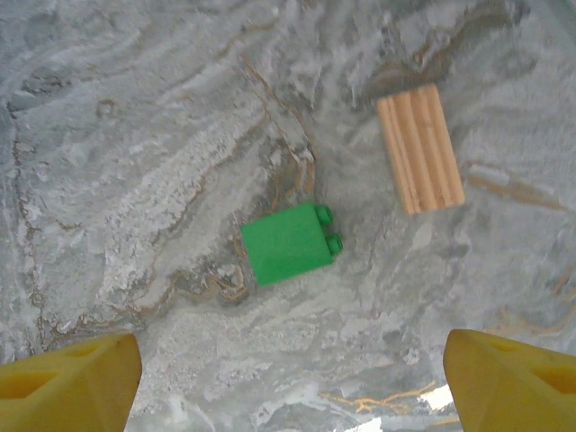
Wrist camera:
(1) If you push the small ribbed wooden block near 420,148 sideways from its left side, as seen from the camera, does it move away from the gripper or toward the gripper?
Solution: Away from the gripper.
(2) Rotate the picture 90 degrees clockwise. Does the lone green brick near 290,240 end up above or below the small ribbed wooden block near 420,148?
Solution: Above.
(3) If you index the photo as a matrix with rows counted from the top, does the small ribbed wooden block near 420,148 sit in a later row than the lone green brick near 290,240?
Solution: No.
